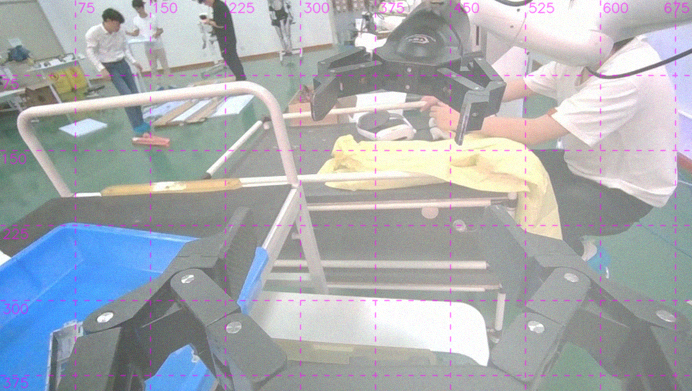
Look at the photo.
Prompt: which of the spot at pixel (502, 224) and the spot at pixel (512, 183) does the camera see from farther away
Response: the spot at pixel (512, 183)

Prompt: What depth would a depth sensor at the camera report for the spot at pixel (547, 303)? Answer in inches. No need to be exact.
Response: 4 inches

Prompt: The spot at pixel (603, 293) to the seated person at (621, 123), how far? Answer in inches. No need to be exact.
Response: 37 inches

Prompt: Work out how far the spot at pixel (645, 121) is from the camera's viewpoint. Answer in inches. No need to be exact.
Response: 32 inches

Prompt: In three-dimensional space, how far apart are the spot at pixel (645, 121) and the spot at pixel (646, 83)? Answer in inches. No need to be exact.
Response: 4 inches

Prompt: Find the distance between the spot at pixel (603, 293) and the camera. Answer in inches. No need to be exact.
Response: 4 inches

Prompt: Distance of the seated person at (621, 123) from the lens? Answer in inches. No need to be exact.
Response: 32 inches

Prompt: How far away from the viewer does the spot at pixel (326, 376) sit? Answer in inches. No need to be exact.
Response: 3 inches

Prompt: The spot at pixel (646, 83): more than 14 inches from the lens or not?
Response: yes

